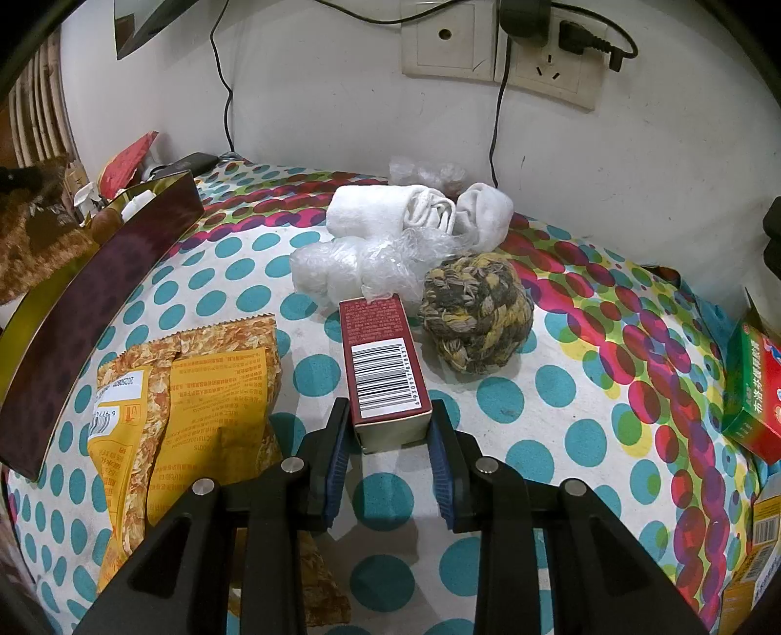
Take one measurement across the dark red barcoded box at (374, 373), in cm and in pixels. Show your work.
Actual size ≈ 2.8 cm
Edge pixels: (346, 378), (420, 366)
Apparent size = √((420 − 346)² + (378 − 366)²) = 75 px
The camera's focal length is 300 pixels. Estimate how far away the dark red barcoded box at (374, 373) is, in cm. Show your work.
Distance from the camera = focal length × actual size / apparent size = 300 × 2.8 / 75 = 11.2 cm
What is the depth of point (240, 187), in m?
0.309
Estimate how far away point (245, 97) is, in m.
0.286
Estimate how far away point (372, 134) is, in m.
0.264
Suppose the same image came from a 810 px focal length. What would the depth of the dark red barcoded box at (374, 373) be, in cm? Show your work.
Distance from the camera = focal length × actual size / apparent size = 810 × 2.8 / 75 = 30.2 cm
